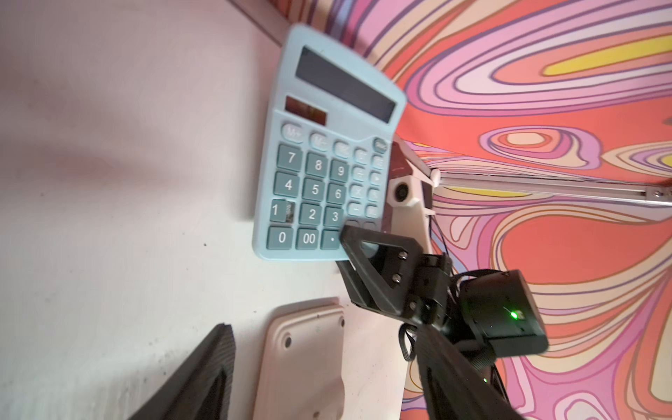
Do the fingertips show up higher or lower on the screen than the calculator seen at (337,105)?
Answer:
lower
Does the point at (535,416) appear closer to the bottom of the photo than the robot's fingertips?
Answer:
yes
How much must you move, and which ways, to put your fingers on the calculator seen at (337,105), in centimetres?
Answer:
0.0 cm left, 7.1 cm up and 13.1 cm forward
